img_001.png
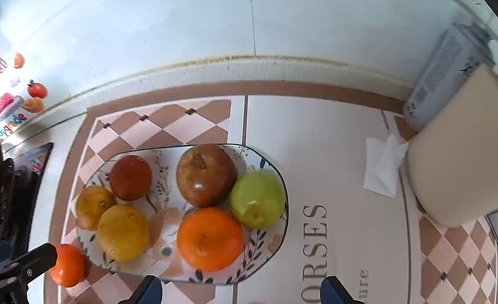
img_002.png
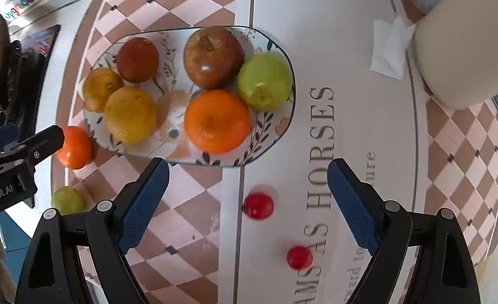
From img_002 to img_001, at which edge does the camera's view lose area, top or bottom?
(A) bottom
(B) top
(A) bottom
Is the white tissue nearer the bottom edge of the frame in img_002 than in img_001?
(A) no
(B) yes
(A) no
